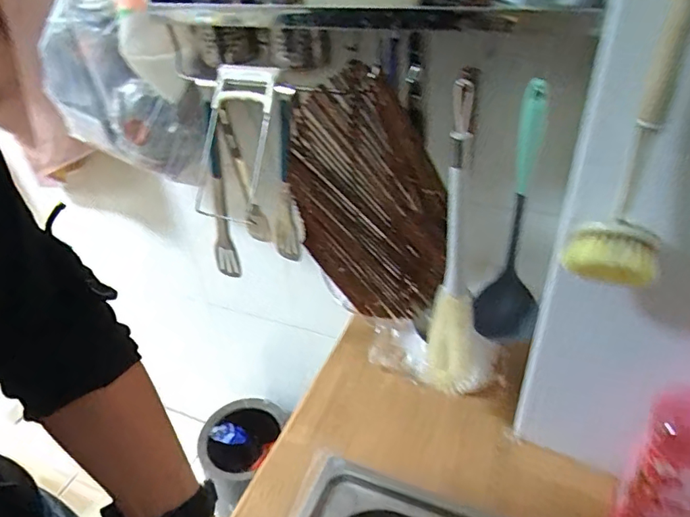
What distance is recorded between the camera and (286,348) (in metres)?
1.211

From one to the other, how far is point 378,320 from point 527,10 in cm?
51.3

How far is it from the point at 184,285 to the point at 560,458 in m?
0.902

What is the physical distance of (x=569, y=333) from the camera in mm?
593

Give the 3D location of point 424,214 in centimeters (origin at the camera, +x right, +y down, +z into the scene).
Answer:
(9.4, -5.2, 59.6)

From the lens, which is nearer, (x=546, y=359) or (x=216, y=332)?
(x=546, y=359)

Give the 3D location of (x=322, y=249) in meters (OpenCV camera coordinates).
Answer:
(-0.029, -0.012, 0.680)

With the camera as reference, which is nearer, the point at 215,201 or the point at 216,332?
the point at 215,201

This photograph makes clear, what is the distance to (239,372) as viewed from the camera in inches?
52.29

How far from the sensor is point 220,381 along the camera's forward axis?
1361 mm

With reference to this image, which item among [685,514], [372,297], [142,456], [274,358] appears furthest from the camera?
[274,358]

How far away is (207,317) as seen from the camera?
4.123 feet

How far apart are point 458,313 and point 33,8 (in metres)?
0.879

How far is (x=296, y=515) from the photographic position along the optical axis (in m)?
0.645

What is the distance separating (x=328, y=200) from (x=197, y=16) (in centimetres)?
27.0

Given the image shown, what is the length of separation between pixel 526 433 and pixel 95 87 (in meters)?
0.774

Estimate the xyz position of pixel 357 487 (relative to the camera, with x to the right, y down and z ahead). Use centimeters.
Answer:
(1.6, 29.4, 65.3)

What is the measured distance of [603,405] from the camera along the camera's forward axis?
61.8cm

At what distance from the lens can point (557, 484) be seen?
636mm

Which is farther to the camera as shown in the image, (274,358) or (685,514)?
(274,358)

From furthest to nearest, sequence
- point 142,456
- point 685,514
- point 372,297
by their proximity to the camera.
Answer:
1. point 372,297
2. point 685,514
3. point 142,456

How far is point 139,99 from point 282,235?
305 millimetres

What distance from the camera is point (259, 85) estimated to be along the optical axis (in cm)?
59.6
